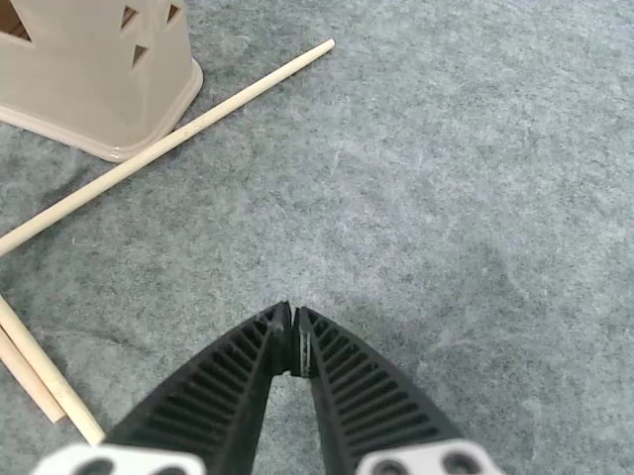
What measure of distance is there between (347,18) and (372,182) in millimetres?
120

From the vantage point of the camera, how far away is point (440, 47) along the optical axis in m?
0.268

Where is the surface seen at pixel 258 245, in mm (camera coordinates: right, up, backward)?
(-30, -3, -195)

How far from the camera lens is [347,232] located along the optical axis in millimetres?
203

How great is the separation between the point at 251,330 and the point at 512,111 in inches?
7.99

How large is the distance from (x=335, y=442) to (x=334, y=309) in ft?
0.337

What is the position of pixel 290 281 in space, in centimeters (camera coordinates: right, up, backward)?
(-1.5, -1.8, -19.0)

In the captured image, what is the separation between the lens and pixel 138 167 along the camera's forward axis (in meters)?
0.204

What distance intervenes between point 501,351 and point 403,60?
0.169m

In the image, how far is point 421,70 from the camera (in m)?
0.256

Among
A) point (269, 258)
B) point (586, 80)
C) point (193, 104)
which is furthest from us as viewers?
point (586, 80)

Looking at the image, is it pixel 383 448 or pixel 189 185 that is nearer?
pixel 383 448

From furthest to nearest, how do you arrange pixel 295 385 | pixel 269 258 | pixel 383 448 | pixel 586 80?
pixel 586 80 > pixel 269 258 > pixel 295 385 > pixel 383 448

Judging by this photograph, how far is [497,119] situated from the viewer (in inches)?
9.62

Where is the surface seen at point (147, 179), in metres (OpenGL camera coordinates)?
(-0.081, 0.027, -0.203)

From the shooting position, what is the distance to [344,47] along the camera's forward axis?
0.847 feet

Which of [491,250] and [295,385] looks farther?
[491,250]

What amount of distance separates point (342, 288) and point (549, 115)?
0.160m

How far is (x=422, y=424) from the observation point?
8.5cm

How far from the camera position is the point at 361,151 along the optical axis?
0.732 ft

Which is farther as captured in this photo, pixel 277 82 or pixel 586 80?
pixel 586 80

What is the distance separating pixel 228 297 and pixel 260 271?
0.056 feet

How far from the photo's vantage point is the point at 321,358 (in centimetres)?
10.8
